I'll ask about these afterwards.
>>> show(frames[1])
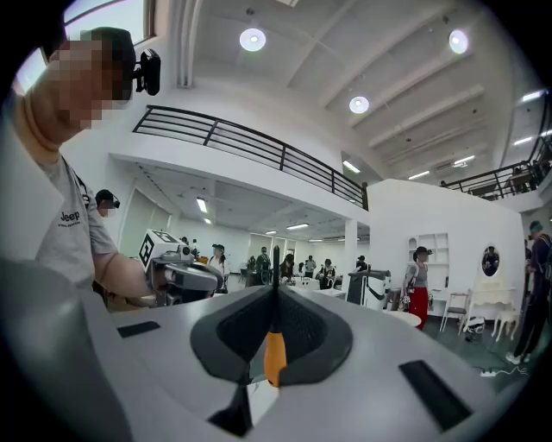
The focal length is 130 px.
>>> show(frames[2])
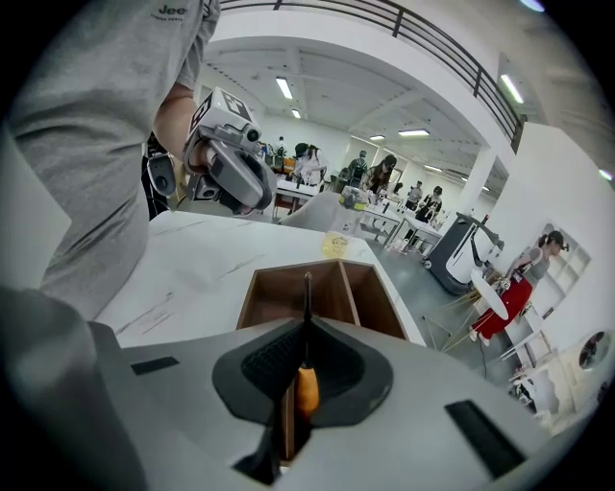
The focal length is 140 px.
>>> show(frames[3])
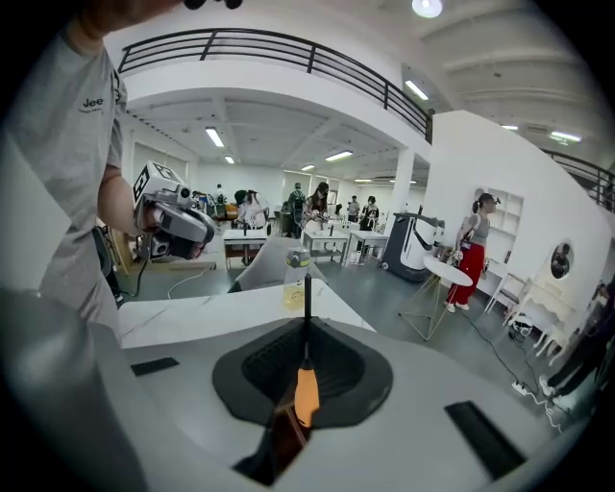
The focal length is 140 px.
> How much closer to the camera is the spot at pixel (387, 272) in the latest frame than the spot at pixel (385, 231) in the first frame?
1.8 ft
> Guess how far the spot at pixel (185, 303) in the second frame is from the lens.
0.6 ft
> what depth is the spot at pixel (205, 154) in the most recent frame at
14.5 ft
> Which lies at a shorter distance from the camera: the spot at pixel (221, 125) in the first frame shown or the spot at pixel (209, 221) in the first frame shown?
the spot at pixel (221, 125) in the first frame shown
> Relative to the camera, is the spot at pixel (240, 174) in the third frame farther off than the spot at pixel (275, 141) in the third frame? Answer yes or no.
yes
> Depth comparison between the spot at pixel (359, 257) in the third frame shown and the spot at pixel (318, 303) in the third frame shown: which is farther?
the spot at pixel (359, 257) in the third frame shown
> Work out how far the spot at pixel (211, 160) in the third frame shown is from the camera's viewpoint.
15.5 ft
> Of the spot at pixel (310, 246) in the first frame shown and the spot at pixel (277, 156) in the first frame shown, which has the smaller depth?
the spot at pixel (277, 156) in the first frame shown
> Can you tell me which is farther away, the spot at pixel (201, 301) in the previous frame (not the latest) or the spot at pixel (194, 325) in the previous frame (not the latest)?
the spot at pixel (201, 301) in the previous frame (not the latest)
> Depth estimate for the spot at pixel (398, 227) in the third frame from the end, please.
8.4 ft
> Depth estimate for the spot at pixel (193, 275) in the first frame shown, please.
0.6 ft
